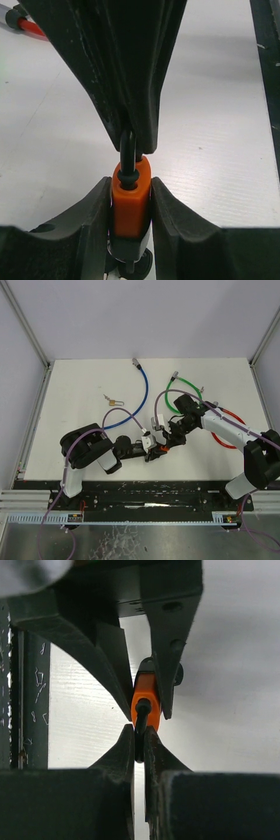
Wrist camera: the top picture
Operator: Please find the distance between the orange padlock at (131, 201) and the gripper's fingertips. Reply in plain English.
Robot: The straight-line distance between the gripper tips and the orange padlock at (131, 201) is 1.5 inches.
